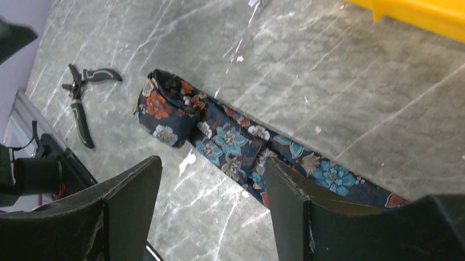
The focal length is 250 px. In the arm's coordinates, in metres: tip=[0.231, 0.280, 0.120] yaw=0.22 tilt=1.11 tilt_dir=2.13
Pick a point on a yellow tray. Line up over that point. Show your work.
Yellow tray: pixel (431, 10)
Spot straight below the gripper: (281, 162)
Gap right in the image ≈ 0.112 m
Gap up in the image ≈ 0.080 m
Image right, in the arm's axes = (cos(yaw), sin(yaw)) = (cos(0.22), sin(0.22)) = (0.976, 0.218)
Image up, in the arm's axes = (-sin(yaw), cos(yaw)) = (-0.218, 0.976)
Move = gap right × image right + gap up × image up = 0.112 × (0.976, 0.218) + 0.080 × (-0.218, 0.976) = (0.092, 0.102) m
New position = tip + move = (0.231, 0.280) + (0.092, 0.102) = (0.323, 0.382) m
Distance to move = √(0.092² + 0.102²) = 0.137 m
Lined up before the move (within 0.02 m)? 0.137 ≥ 0.02, so no
